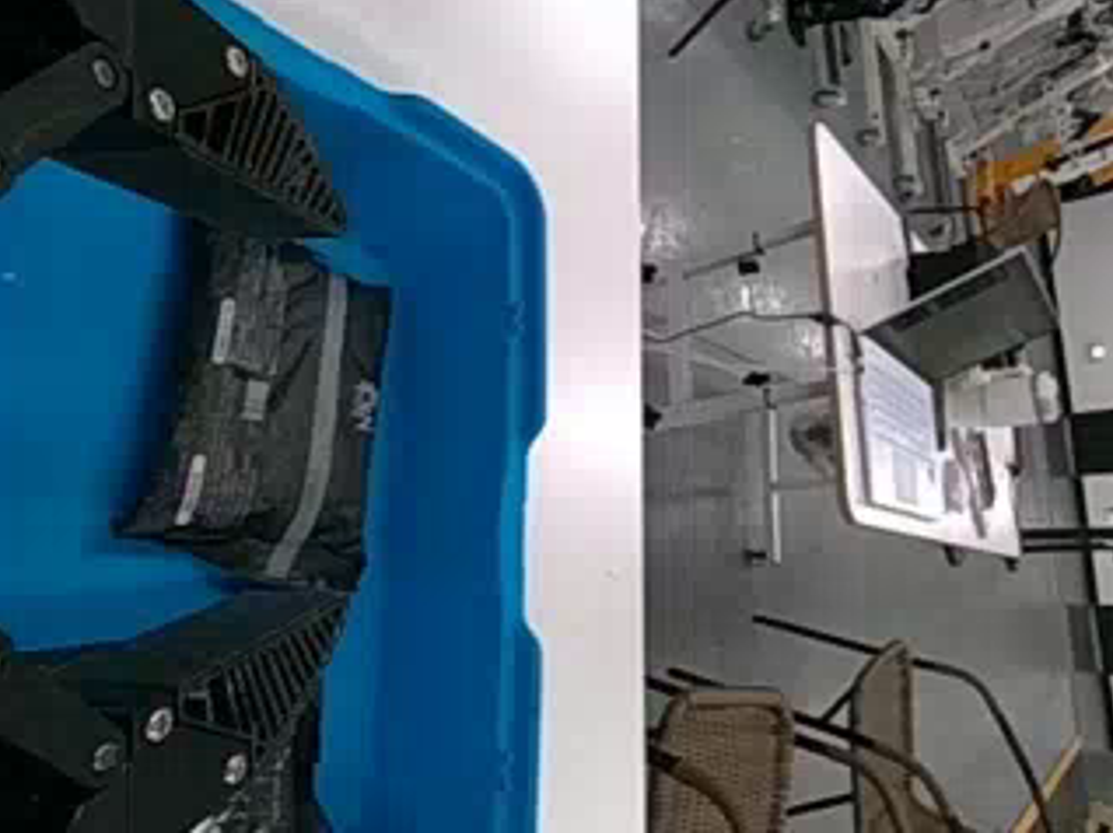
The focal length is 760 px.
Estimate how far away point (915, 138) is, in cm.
453.9
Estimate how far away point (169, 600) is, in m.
0.259
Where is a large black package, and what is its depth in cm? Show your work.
Location: (257, 498)
Edge pixels: (234, 569), (325, 271)
Size in pixels = √((325 - 234)² + (569 - 271)²) = 312 px
Actual size ≈ 11.9 cm
Depth = focal length × actual size / size in pixels = 760 × 11.9 / 312 = 29.0 cm
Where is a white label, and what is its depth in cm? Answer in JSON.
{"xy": [197, 460], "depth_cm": 25.9}
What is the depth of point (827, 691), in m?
2.530
